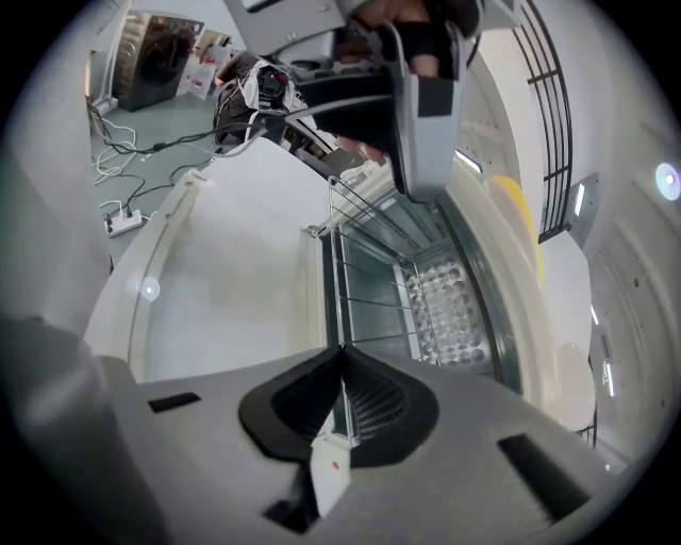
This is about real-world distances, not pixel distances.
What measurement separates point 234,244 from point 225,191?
4.18 inches

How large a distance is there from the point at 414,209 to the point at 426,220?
0.05 metres

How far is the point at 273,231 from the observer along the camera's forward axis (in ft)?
0.84

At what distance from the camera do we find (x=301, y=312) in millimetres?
233

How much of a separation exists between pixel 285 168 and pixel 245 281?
1.030 feet

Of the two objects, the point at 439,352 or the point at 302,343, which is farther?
the point at 439,352

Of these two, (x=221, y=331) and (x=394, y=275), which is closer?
(x=221, y=331)

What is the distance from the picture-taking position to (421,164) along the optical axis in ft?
0.27

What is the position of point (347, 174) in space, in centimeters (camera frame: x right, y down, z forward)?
(1.6, -24.3, 38.3)

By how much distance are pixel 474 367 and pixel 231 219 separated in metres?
0.51

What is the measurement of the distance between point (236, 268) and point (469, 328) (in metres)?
0.43

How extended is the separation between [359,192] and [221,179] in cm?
24.1

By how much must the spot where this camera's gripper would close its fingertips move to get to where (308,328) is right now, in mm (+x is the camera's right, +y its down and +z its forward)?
(-43, 38, 122)

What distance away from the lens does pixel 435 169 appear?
81 millimetres

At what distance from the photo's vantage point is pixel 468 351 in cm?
25.4

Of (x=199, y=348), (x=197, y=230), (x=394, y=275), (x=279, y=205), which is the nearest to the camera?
(x=199, y=348)

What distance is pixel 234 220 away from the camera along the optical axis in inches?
8.49

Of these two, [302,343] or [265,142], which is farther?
[265,142]

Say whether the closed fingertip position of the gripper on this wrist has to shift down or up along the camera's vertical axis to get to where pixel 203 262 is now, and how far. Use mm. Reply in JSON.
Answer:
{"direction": "up", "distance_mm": 59}

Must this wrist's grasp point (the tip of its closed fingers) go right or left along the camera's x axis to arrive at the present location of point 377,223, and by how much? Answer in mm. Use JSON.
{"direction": "right", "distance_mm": 72}

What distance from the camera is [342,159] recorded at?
0.86 meters

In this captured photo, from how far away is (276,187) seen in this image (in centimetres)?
30.6

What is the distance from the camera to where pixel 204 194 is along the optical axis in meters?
0.19

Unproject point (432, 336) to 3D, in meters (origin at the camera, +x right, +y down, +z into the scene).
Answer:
(0.208, 0.158, 0.320)

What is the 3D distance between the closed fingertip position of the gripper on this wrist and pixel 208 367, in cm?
15.3

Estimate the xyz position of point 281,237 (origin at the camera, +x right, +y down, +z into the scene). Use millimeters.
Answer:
(-102, -51, 262)

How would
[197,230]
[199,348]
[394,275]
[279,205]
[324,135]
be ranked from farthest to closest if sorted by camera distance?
[324,135], [394,275], [279,205], [197,230], [199,348]
